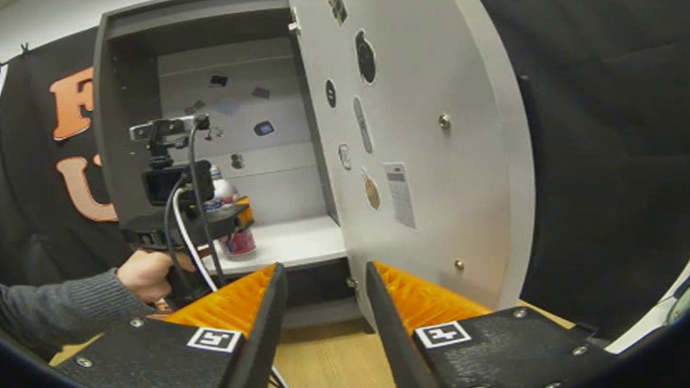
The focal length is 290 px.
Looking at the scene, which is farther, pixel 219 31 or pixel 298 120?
pixel 298 120

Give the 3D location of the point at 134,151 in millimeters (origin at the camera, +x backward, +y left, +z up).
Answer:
(-470, 447, 91)

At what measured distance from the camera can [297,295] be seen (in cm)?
79.8

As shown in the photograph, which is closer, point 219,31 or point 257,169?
point 219,31

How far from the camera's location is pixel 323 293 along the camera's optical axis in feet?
2.611

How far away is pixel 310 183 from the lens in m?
0.885

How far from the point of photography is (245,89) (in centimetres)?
75.1

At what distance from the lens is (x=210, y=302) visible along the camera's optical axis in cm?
10.3

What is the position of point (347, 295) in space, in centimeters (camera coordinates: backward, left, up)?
(-77.4, -1.3, -33.6)

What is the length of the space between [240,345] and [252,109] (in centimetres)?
82.0

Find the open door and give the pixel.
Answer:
(428,163)

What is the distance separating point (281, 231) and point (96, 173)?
739 mm

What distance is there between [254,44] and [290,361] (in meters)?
1.021

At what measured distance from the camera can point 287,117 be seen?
2.691 ft

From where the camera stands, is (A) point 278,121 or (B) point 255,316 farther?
(A) point 278,121

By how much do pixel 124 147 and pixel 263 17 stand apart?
1.450ft

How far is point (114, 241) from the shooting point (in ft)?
2.605

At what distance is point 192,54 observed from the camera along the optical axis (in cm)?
64.8
